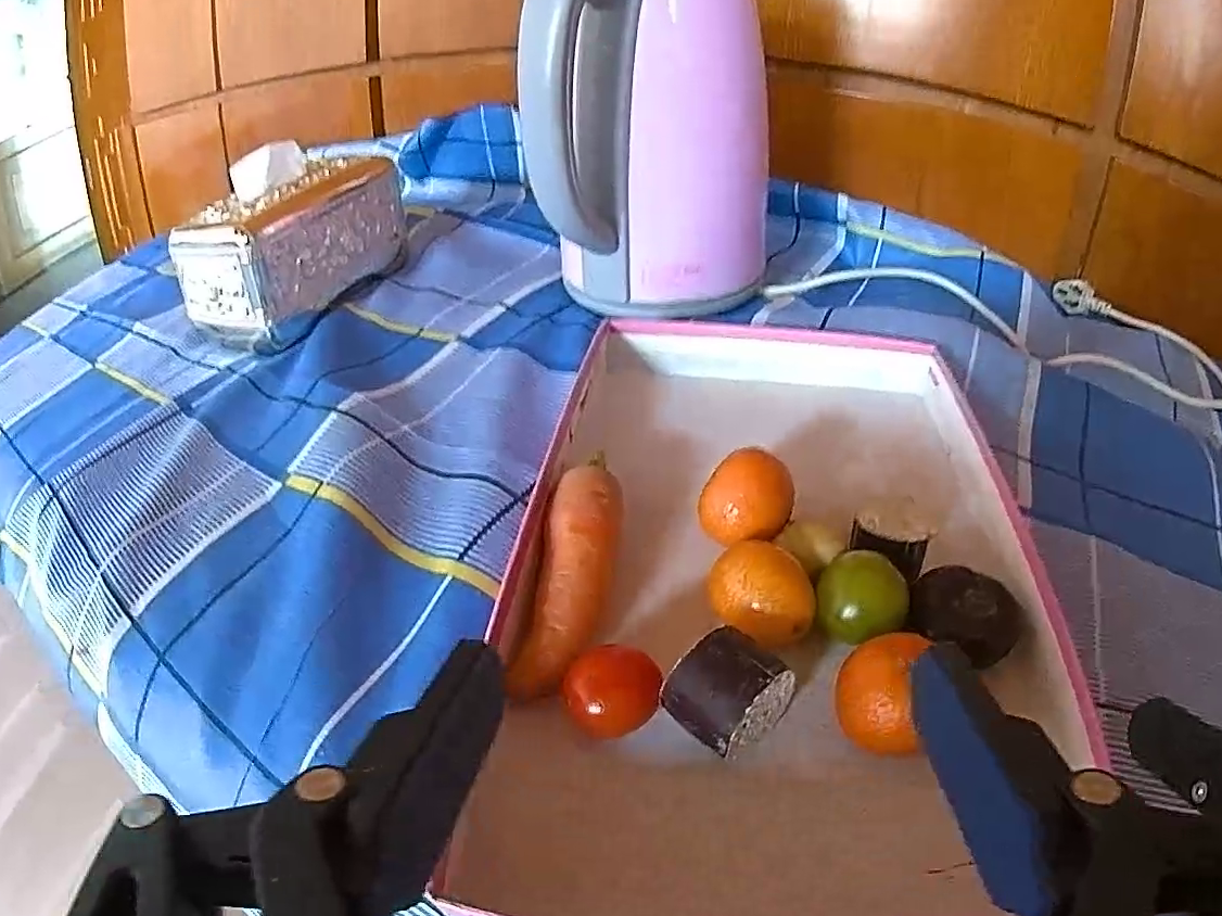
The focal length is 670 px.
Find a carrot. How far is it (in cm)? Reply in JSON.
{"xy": [581, 537], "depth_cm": 22.7}
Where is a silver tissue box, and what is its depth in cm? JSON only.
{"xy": [262, 268], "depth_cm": 35.1}
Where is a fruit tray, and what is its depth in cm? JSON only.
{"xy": [810, 841], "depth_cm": 16.9}
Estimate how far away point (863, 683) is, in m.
0.18
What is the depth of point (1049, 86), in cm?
41.8
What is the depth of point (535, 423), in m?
0.32
